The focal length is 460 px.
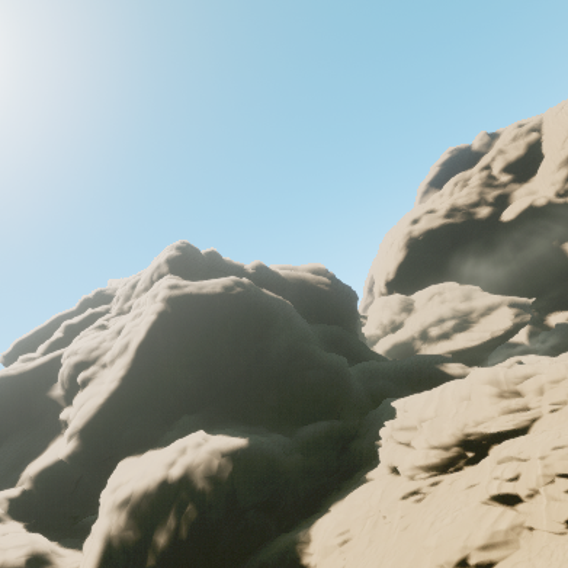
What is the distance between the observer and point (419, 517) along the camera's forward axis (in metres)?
17.1

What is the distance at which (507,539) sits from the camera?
1317 centimetres

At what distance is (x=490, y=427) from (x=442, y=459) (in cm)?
255

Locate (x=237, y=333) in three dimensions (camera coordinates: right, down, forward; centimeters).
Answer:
(-397, 460, 4066)

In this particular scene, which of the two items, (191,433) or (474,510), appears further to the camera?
(191,433)

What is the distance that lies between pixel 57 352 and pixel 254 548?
34525 millimetres

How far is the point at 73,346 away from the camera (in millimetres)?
46099

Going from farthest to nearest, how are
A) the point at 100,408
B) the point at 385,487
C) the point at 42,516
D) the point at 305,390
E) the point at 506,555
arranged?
the point at 305,390 > the point at 100,408 > the point at 42,516 > the point at 385,487 > the point at 506,555

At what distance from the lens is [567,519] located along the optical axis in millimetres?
12557

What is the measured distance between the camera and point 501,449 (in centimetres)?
1698

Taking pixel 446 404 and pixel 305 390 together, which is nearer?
pixel 446 404

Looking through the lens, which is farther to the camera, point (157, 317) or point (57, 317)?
point (57, 317)

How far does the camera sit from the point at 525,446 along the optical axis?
15.9 metres

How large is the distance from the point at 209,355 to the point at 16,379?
20.3 meters

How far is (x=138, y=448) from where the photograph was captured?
31609 mm

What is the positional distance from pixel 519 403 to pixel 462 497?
19.5 feet

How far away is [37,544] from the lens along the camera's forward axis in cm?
2441

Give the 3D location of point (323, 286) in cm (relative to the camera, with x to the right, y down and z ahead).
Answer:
(584, 89, 6734)

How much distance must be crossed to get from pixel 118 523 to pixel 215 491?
17.5 ft

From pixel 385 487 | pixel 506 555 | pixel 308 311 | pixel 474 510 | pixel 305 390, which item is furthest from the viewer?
pixel 308 311

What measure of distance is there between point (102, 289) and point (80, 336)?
1602 centimetres

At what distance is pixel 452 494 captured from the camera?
17.3m

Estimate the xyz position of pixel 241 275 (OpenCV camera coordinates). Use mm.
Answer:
(-5327, -678, 61268)
